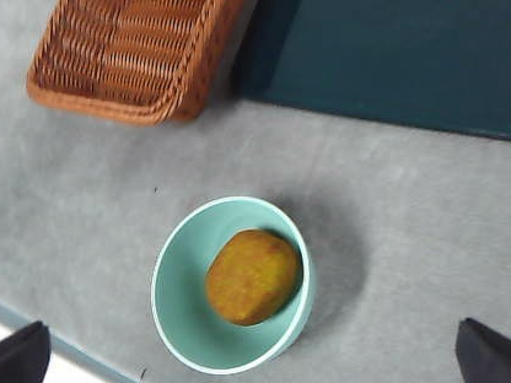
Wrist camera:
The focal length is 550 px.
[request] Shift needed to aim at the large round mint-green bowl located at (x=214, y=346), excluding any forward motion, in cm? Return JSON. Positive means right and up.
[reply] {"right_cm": -2.7, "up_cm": -15.9}
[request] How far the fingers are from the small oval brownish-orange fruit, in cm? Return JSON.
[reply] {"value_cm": 25.2}
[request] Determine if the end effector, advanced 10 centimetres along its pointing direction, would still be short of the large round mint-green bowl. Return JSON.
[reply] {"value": true}
